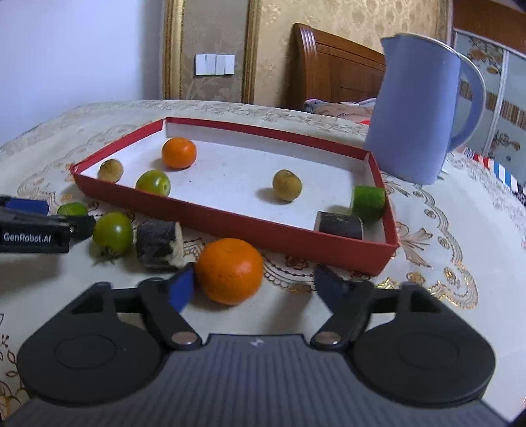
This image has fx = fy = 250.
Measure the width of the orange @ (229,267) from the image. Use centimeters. 3.6
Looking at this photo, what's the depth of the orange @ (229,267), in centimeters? 12.1
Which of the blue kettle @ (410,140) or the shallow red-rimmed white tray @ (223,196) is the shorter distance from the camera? shallow red-rimmed white tray
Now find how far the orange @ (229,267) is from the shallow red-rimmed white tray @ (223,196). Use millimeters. 133
